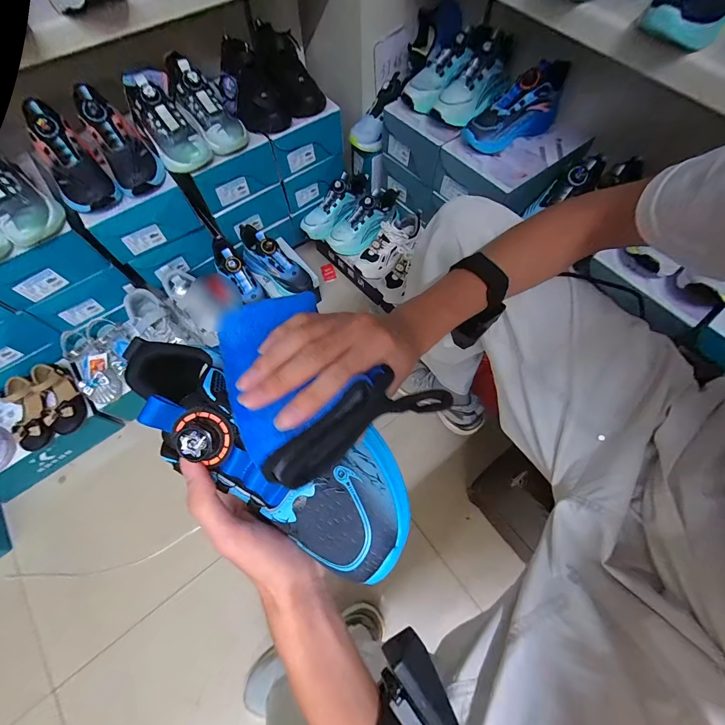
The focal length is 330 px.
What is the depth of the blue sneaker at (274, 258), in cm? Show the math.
Opposite edges: (242, 224), (313, 293)
Actual size across the view ~ 27.6 cm
Apparent size = sqrt((313 - 242)**2 + (293 - 224)**2) = 99 px
Distance = focal length * actual size / apparent size = 330 * 27.6 / 99 = 92.0 cm
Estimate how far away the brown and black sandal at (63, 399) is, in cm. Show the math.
Opposite edges: (46, 364), (68, 434)
Actual size across the view ~ 17.7 cm
Apparent size = sqrt((68 - 46)**2 + (434 - 364)**2) = 73 px
Distance = focal length * actual size / apparent size = 330 * 17.7 / 73 = 80.0 cm
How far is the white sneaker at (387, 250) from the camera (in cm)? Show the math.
Opposite edges: (414, 214), (365, 279)
Actual size across the view ~ 23.3 cm
Apparent size = sqrt((414 - 365)**2 + (279 - 214)**2) = 81 px
Distance = focal length * actual size / apparent size = 330 * 23.3 / 81 = 94.9 cm
